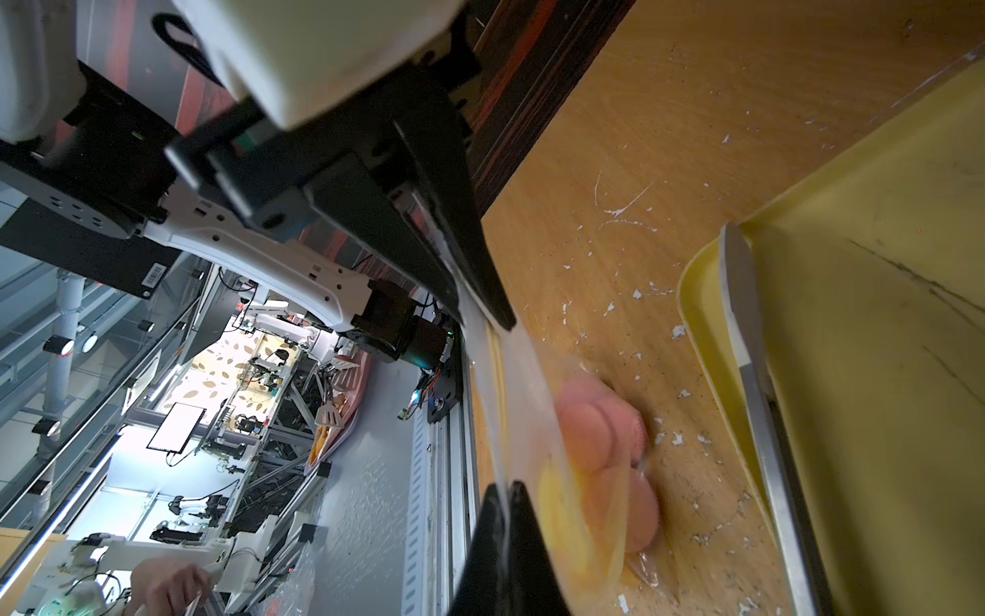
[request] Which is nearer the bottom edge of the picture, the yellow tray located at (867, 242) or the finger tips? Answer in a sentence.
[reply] The finger tips are closer to the bottom edge than the yellow tray located at (867, 242).
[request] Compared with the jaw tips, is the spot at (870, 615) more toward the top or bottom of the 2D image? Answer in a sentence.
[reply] The spot at (870, 615) is nearer the bottom of the 2D image than the jaw tips.
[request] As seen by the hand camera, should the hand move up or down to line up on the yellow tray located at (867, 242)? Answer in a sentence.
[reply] Camera frame says up.
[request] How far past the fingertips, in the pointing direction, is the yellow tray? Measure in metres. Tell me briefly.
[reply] Approx. 0.100 meters.
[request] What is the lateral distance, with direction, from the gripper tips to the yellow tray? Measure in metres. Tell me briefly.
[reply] Roughly 0.177 meters to the right for the yellow tray.
